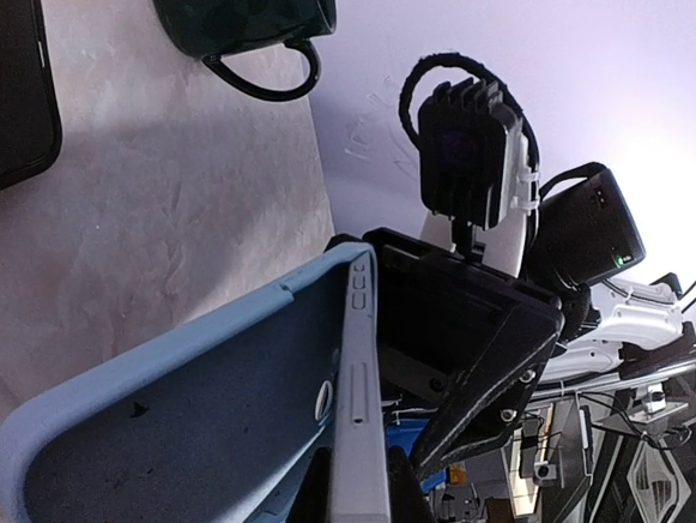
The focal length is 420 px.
Q: If I'm looking through this camera, how far away is pixel (110, 224) in millimetres?
A: 151 millimeters.
Q: Of the two, pixel (89, 239) and pixel (486, 295), which one is farther back?
A: Pixel (486, 295).
Q: Relative to the camera, is pixel (212, 278) farther off than pixel (256, 342)? (Y/N)
A: Y.
Q: depth of pixel (567, 448)
Measure in millimetres.
A: 709 millimeters.
